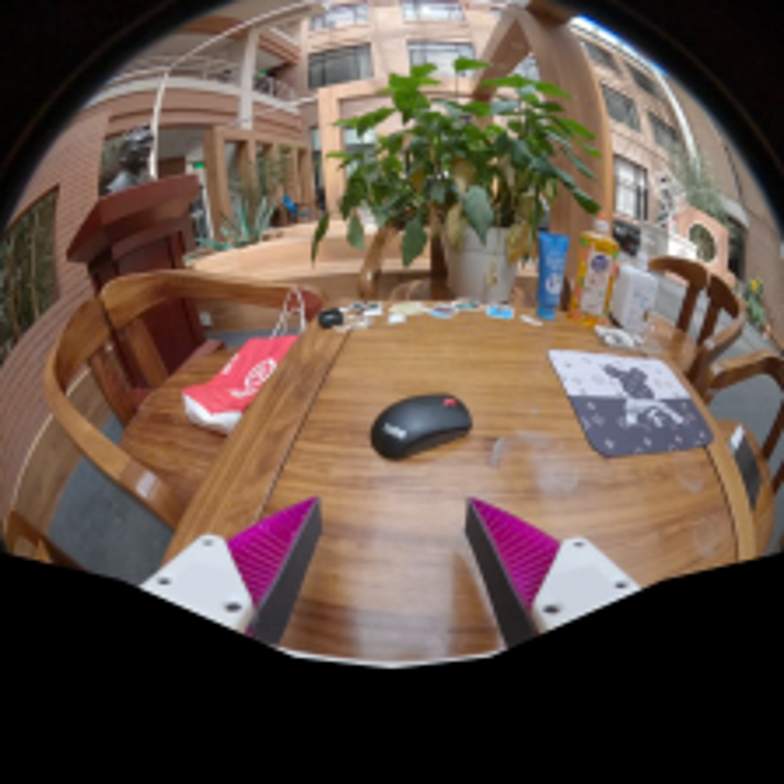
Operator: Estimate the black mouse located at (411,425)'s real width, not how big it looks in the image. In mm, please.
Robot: 46 millimetres wide.
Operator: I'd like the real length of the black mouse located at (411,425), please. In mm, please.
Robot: About 93 millimetres, I think.
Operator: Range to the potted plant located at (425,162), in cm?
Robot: That's 68.7 centimetres.
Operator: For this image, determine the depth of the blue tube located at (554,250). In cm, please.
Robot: Depth: 43.2 centimetres.
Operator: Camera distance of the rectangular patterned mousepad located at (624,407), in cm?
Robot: About 30.1 centimetres.
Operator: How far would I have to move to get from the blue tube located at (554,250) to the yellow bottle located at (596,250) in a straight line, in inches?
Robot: Estimated: 3.2 inches.
